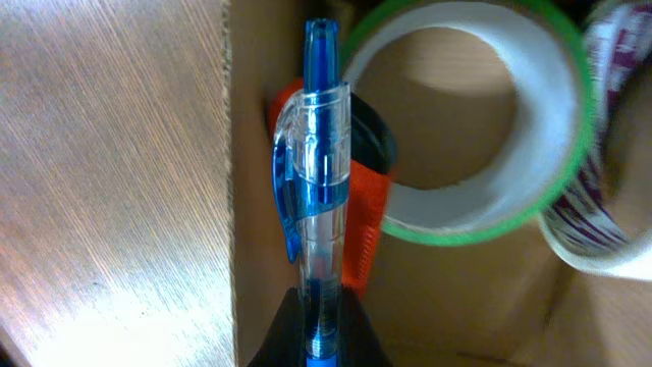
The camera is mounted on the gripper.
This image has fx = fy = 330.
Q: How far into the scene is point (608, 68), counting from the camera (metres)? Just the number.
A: 0.136
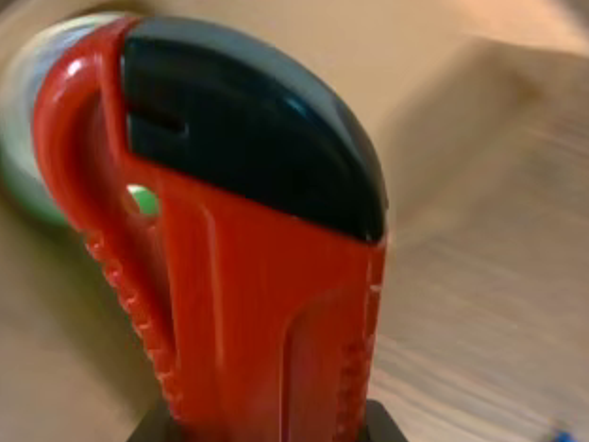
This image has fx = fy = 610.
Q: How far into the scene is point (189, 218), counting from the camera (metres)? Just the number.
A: 0.068
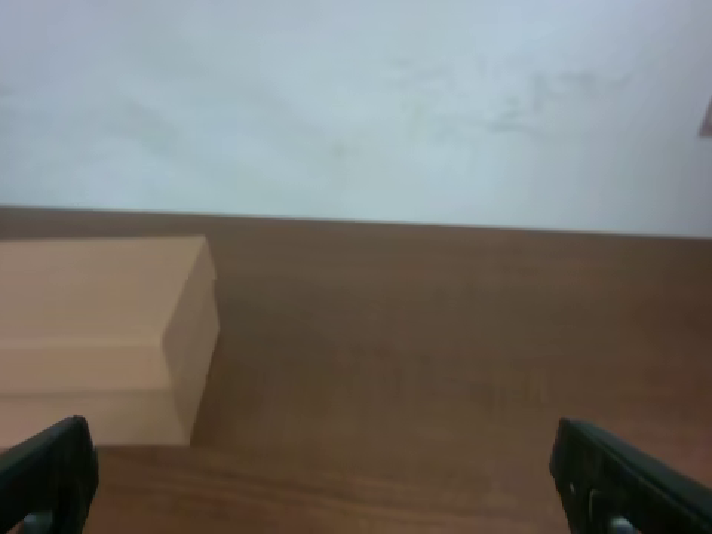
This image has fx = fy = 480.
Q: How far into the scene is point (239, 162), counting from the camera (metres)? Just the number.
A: 0.636
